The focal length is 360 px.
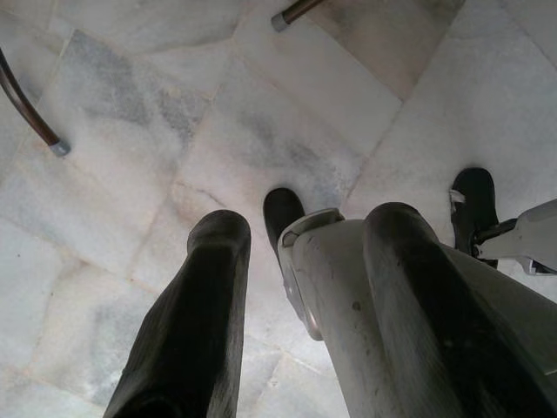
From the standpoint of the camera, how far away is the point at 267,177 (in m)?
0.59

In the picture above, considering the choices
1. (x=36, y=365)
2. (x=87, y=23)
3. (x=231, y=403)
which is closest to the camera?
(x=231, y=403)

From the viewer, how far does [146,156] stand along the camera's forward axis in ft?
1.91

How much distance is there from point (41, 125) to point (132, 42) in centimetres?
19.2

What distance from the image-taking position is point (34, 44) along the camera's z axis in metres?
0.57

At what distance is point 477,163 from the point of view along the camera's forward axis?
59.2 cm

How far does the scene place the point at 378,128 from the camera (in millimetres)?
583

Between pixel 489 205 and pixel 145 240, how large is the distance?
1.856 feet

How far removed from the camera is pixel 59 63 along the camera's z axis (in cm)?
56.9

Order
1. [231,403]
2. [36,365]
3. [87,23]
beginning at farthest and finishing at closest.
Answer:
1. [36,365]
2. [87,23]
3. [231,403]

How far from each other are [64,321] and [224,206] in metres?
0.35

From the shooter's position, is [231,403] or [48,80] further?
[48,80]

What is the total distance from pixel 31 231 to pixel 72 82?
0.850 ft

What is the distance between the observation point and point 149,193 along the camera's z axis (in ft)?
1.93

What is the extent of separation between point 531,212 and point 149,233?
0.55 meters

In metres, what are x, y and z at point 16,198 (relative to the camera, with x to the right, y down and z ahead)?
(-0.445, -0.015, 0.591)

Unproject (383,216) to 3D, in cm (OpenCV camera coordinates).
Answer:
(2.7, 0.2, 9.5)

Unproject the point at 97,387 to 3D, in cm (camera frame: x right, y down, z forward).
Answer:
(-32.4, 31.6, 62.0)

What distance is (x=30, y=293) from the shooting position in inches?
23.88

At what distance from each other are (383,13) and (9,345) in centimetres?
84.9

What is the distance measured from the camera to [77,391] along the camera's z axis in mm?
622

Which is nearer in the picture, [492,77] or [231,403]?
[231,403]
